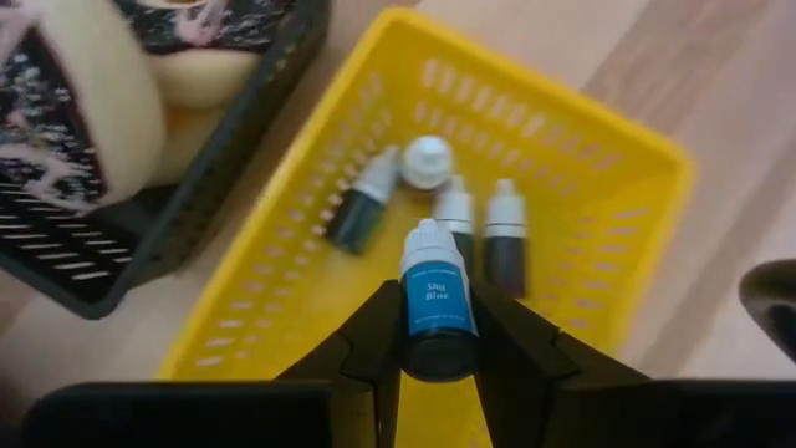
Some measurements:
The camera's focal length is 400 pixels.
Pushing the blue-labelled bottle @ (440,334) to the white cap @ (427,168) moves it, in depth from the camera, farther
Sliding the white cap @ (427,168) over to the black basket @ (87,256) would move it in the image in this vertical direction: down.
To sit at the horizontal centre of the frame, the yellow basket @ (601,174) should move left.
